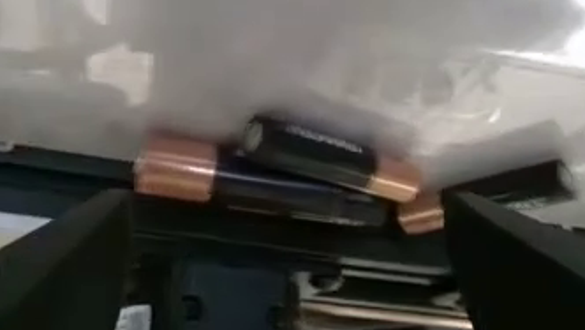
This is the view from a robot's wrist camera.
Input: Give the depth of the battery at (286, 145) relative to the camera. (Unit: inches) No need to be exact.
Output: about 5 in
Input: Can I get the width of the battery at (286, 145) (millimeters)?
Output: about 10 mm
